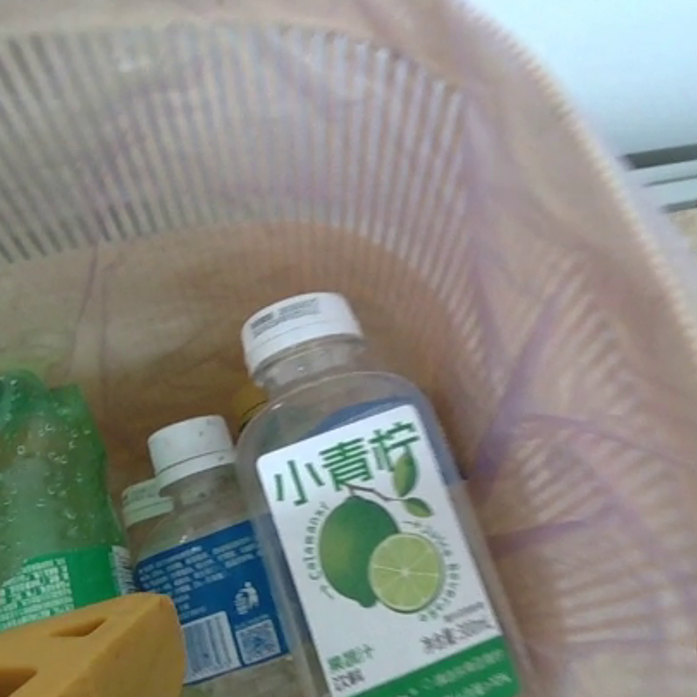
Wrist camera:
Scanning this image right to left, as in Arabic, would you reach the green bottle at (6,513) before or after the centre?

after

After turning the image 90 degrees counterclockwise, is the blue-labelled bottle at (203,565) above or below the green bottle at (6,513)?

above

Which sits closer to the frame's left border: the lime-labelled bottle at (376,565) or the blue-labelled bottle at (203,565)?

the blue-labelled bottle

